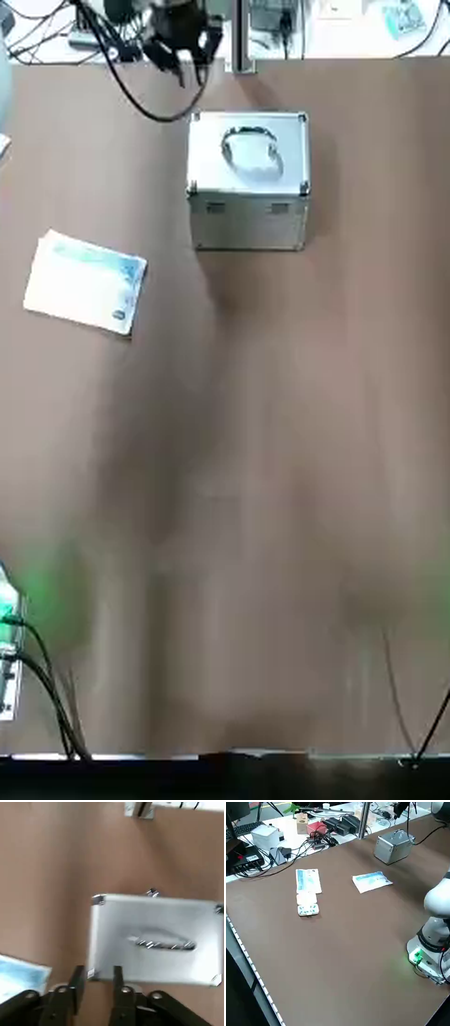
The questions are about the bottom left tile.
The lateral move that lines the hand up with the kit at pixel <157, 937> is 3.9 in right.
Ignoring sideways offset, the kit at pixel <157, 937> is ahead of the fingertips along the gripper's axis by 7.8 in.
